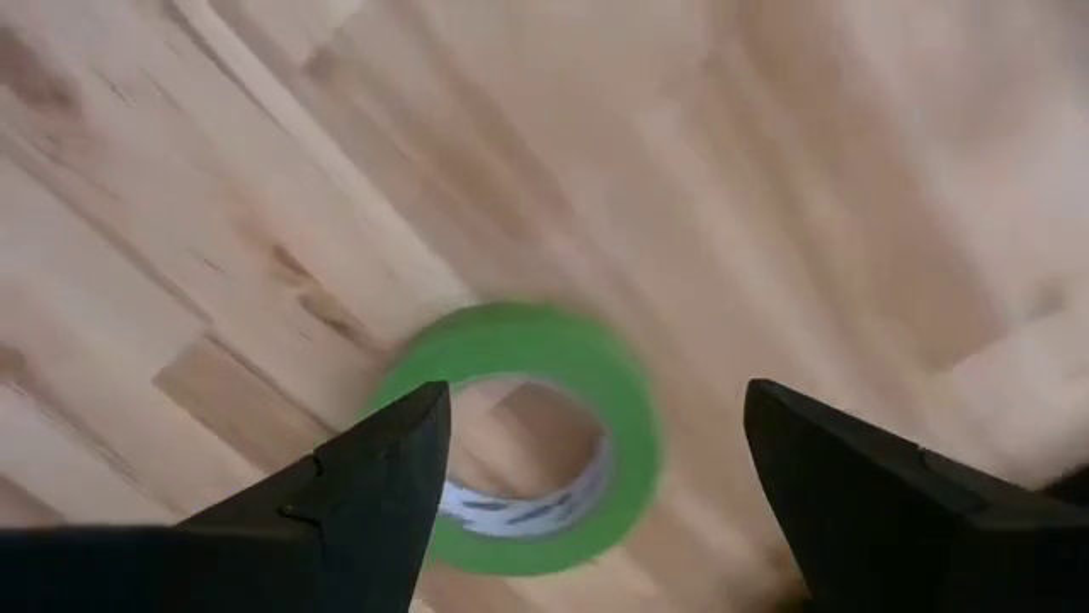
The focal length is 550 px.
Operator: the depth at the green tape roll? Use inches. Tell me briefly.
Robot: 9 inches.
